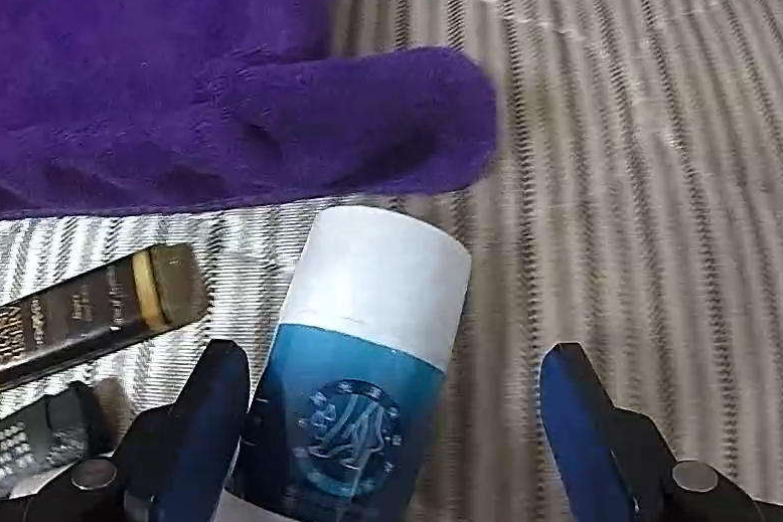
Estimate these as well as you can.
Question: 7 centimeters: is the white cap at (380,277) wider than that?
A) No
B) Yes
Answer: A)

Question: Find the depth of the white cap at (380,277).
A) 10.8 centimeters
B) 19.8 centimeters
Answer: A)

